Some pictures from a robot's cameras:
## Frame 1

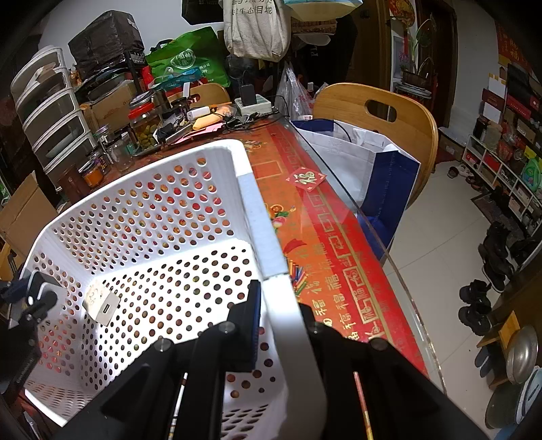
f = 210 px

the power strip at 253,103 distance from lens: 60 centimeters
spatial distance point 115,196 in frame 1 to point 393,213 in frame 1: 55 centimeters
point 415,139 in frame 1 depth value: 42 centimeters
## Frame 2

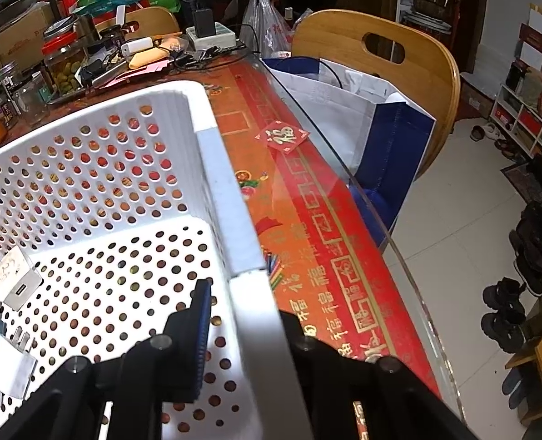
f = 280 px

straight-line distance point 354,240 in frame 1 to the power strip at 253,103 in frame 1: 59 centimeters
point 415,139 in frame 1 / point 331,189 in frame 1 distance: 37 centimeters
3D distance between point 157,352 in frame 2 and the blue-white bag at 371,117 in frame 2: 45 centimeters
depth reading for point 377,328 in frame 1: 18 centimeters
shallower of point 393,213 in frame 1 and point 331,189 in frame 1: Point 331,189 in frame 1
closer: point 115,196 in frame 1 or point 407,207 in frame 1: Point 115,196 in frame 1
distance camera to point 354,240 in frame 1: 25 centimeters
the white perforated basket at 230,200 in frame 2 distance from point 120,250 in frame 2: 17 centimeters
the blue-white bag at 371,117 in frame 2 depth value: 42 centimeters
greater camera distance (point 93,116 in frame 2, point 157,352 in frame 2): Point 93,116 in frame 2
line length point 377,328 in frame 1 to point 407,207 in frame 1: 37 centimeters
